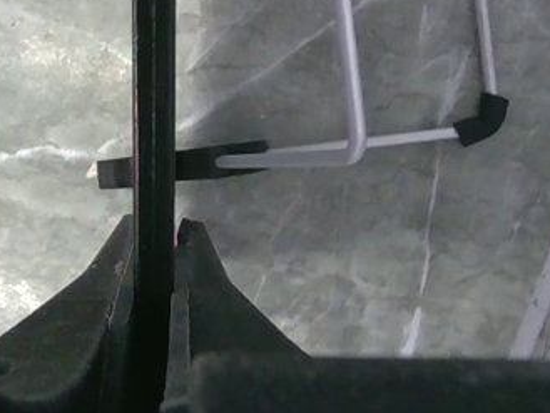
What's the 3D distance the spot at (77,15) to the spot at (333,109) in centimetres? Round it. Digits only.
13

how far away is the spot at (168,263) from the spot at (25,243)
[centimetres] Round it. Digits only.
25

How far off is the spot at (397,178) from whoever took this picture in centimetres? Round it. Digits only.
32

